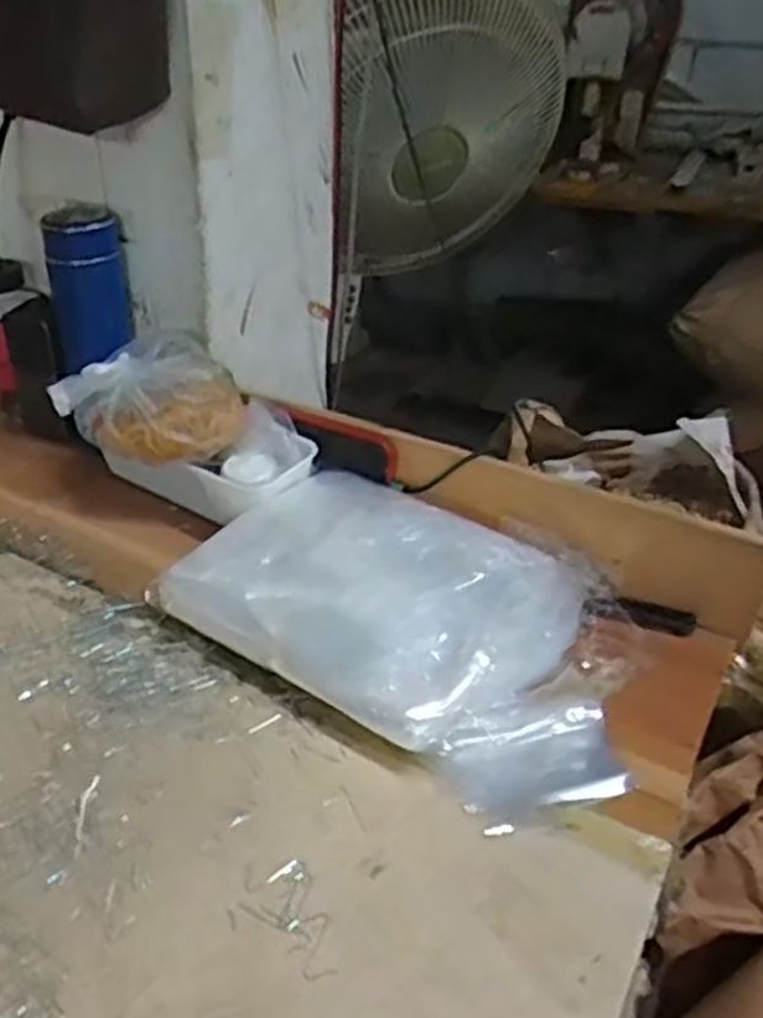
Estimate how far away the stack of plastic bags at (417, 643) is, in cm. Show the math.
Edge pixels: (220, 529), (630, 785)
Physical span ≈ 35.1 cm
Span in the image = √((630 − 220)² + (785 − 529)²) = 483 px
Focal length ≈ 900 px
Distance from the camera = focal length × physical span / span in the image = 900 × 35.1 / 483 = 65.4 cm
